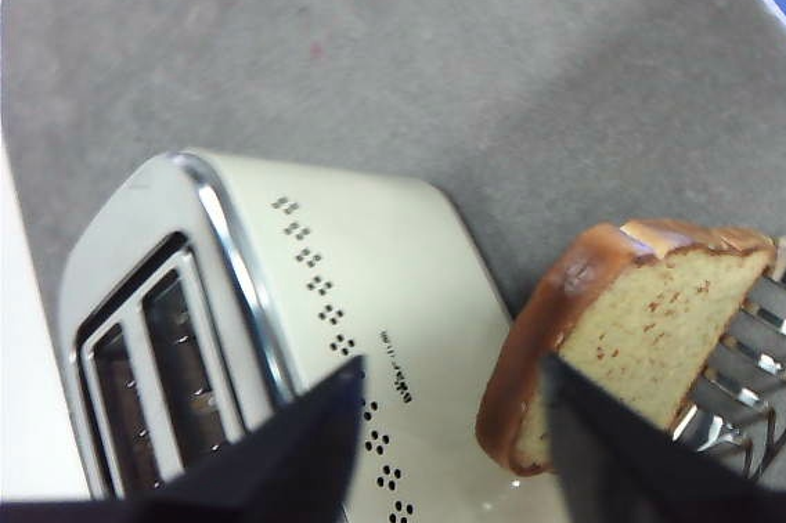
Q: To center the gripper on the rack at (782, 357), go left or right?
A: Right
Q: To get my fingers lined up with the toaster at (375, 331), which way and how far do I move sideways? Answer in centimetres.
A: Left by 3.4 centimetres
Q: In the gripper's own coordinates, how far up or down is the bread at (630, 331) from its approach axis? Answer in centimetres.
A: Down by 3.9 centimetres
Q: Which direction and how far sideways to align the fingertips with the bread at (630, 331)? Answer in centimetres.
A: Right by 6.4 centimetres
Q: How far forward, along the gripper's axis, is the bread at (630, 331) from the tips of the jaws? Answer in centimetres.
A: 10.1 centimetres
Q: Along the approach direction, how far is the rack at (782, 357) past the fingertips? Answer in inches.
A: 5.9 inches
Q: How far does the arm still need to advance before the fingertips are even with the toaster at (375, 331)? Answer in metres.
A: 0.134 metres
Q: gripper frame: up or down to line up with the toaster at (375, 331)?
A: Down
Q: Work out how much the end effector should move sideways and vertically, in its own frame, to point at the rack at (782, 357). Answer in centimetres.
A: Right by 15.1 centimetres, down by 7.9 centimetres
